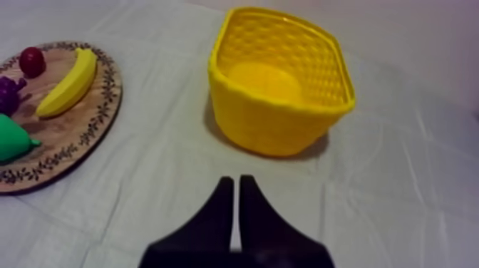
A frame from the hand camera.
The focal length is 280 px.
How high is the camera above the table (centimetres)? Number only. 29.4
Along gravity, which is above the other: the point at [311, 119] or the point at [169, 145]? point at [311, 119]
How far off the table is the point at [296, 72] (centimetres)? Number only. 1.6
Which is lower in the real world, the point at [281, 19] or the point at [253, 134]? point at [253, 134]
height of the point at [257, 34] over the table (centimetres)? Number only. 6.2
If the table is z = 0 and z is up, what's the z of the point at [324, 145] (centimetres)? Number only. 0.0
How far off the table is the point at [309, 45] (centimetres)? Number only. 6.9
